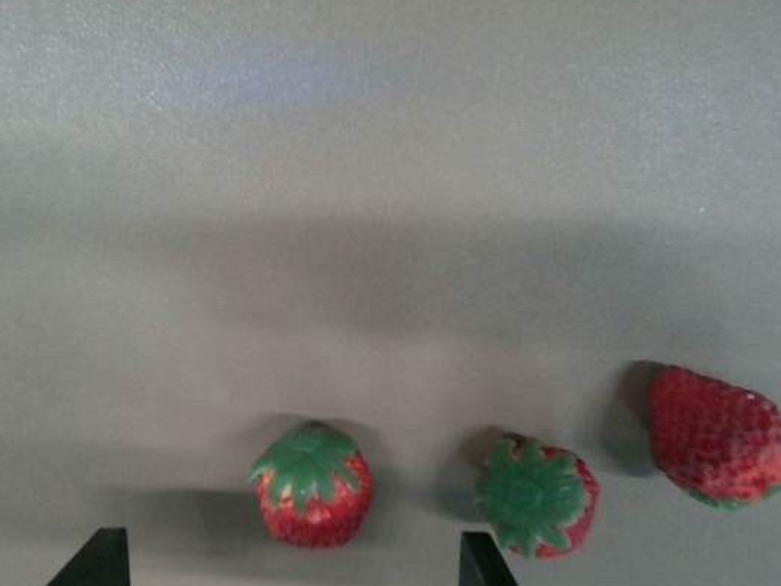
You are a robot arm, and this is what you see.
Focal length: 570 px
In this wrist-cam shot, should you move up or down to point straight at the strawberry at (312, 474)?
up
